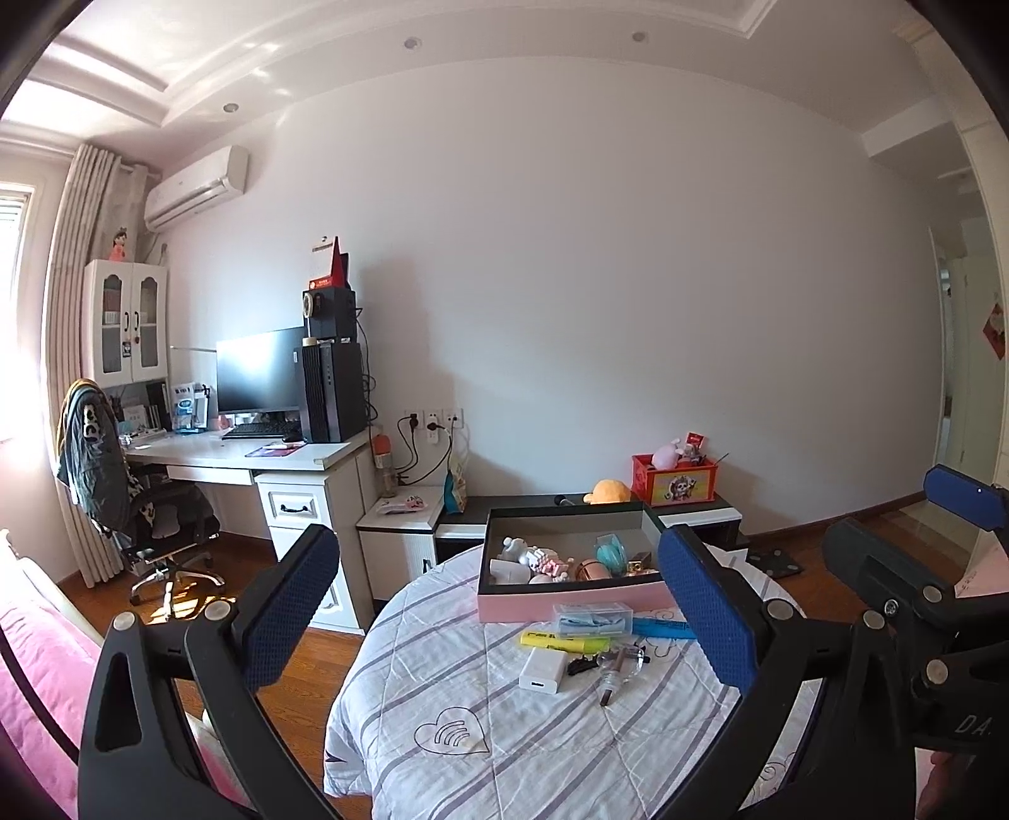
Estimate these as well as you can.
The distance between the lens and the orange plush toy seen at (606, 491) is 1.368 m.
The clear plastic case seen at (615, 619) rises 0.042 m from the table.
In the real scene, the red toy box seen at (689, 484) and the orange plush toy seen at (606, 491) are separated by 0.376 m, point to point.
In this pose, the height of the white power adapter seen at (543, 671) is 0.018 m.
